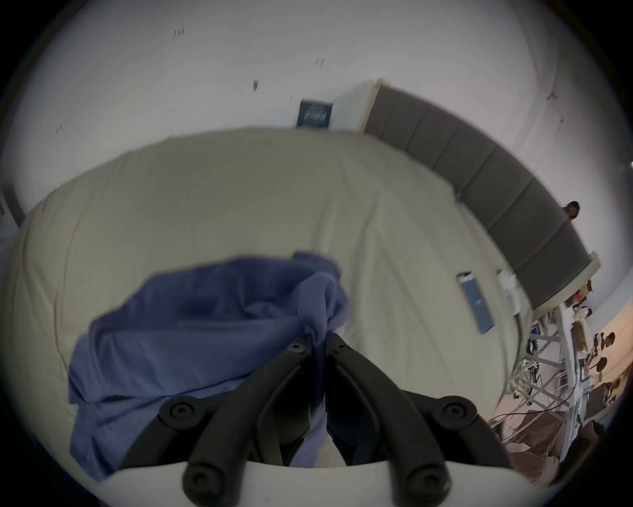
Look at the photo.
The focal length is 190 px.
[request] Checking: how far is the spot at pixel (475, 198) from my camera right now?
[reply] Roughly 461 millimeters.
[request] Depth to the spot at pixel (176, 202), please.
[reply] Estimated at 253 millimeters.
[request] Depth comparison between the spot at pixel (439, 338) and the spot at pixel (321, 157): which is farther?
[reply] The spot at pixel (321, 157) is farther.
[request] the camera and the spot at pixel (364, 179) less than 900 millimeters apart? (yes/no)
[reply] Yes
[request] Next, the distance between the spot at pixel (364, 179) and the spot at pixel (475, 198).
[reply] Best guess: 428 millimeters.
